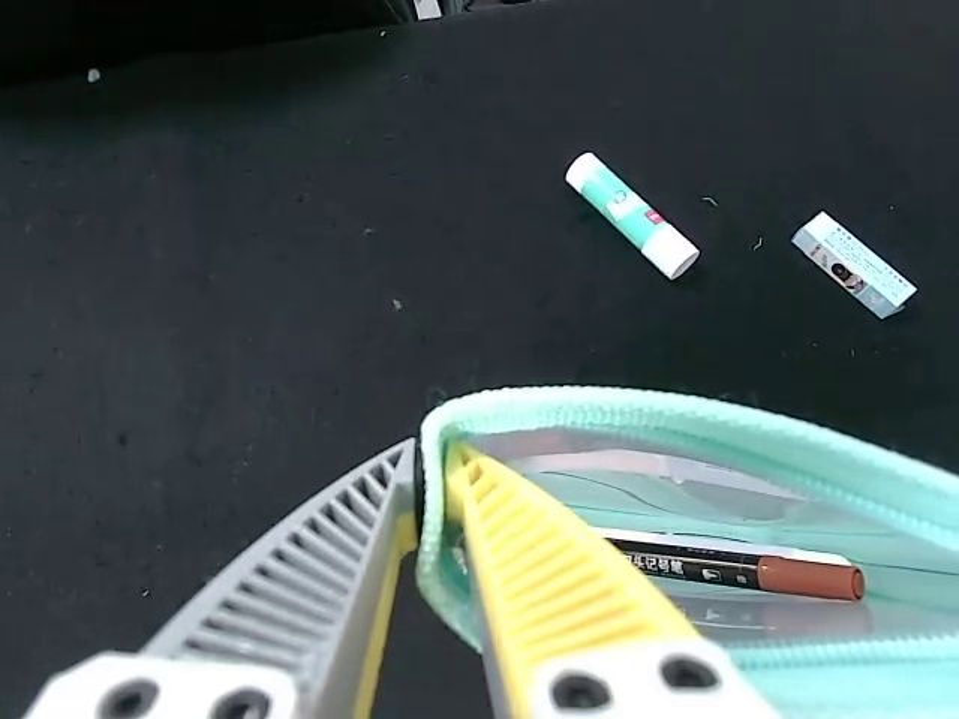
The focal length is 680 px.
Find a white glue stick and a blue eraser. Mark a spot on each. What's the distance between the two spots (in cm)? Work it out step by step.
White glue stick: pixel (631, 214), depth: about 29.6 cm
Blue eraser: pixel (851, 262), depth: about 29.0 cm
Offset across the image: about 9.4 cm
Depth offset = 29.6 - 29.0 = 0.6 cm
Straight-line distance = sqrt(offset across the image^2 + depth offset^2) = sqrt(9.4^2 + 0.6^2) = 9.4 cm
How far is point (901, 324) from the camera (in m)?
0.290
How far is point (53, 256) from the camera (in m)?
0.302
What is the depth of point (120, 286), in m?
0.299
